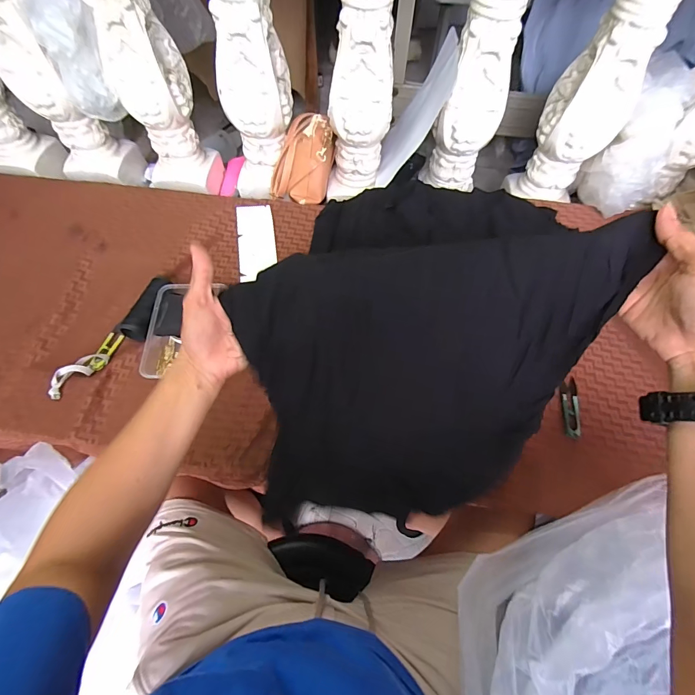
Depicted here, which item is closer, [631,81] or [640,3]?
[640,3]

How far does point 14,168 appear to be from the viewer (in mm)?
823

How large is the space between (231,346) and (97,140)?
74.6cm

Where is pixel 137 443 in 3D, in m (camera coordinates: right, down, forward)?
(-0.202, 0.092, 0.333)

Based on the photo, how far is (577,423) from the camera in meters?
0.53

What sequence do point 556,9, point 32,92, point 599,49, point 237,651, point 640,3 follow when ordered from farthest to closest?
point 556,9
point 32,92
point 599,49
point 640,3
point 237,651

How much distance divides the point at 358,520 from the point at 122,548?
0.82 meters

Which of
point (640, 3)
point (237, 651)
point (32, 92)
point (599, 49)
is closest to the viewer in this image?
point (237, 651)

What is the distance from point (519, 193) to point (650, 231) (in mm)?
550

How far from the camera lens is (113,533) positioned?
31.9 cm

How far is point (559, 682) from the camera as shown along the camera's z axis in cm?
33.8

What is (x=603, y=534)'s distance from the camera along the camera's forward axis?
1.254ft

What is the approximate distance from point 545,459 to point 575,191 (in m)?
0.61

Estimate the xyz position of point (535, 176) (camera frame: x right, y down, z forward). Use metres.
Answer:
(0.395, -0.359, 0.729)

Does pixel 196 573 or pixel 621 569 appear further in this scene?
pixel 196 573

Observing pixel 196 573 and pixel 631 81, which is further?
pixel 631 81

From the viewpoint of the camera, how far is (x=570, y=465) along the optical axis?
518 millimetres

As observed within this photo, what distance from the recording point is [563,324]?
34.1cm

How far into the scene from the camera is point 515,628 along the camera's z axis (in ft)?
1.24

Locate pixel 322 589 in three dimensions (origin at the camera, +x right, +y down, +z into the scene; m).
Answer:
(-0.035, 0.340, 0.487)

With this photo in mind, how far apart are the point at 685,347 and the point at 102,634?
0.89m

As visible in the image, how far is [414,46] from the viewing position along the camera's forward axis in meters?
1.40

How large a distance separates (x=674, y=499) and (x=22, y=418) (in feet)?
2.50
